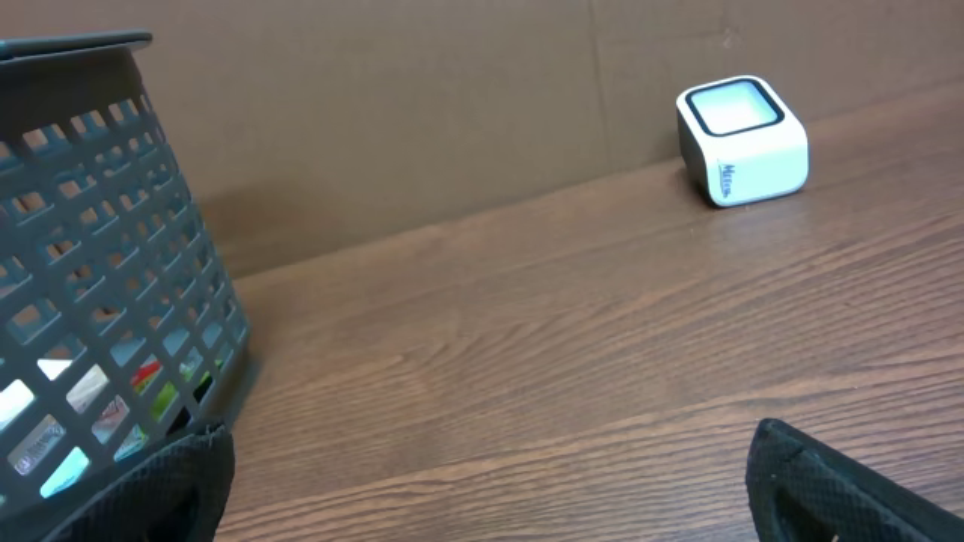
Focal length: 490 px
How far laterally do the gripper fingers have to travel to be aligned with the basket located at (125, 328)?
The sideways correction needed to align the end effector with the basket is 212 mm left.
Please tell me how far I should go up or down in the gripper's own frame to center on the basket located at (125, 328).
The up/down offset of the basket located at (125, 328) from the tool axis, in the end effector's frame, is 84 mm down.
